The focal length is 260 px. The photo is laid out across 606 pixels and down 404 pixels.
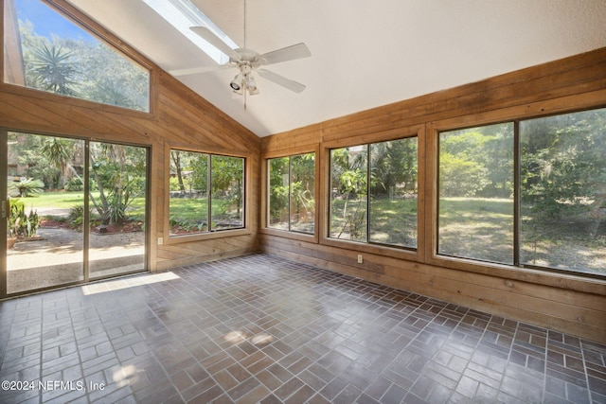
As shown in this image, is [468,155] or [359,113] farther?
[359,113]

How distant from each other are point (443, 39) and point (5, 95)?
5571 mm

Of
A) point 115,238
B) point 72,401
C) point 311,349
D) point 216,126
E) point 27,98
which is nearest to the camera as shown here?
point 72,401

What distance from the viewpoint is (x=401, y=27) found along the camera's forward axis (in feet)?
9.70

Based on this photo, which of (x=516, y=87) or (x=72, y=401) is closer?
(x=72, y=401)

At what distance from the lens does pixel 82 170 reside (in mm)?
4164

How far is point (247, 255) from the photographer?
6125mm

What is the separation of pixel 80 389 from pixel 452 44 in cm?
470

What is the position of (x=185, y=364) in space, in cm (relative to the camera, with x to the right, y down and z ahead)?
(-101, 139, 225)

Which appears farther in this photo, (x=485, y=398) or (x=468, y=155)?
(x=468, y=155)

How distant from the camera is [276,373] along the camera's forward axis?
217 cm

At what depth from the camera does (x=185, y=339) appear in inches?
104

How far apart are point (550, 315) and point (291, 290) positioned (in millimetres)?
3064

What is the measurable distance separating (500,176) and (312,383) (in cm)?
319

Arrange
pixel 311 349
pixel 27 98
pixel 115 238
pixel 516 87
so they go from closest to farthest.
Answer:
pixel 311 349 → pixel 516 87 → pixel 27 98 → pixel 115 238

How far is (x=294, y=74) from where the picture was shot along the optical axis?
13.5ft

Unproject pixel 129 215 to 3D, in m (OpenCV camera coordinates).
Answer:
(-3.05, 0.23, 4.63)

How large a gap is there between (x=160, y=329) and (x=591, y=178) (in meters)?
4.81

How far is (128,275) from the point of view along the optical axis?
4.53 meters

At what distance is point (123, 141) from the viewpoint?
4.49m

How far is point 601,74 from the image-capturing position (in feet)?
8.52

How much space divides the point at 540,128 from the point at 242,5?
148 inches

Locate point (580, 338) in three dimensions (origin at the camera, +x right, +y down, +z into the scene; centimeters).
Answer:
(282, 138, 268)
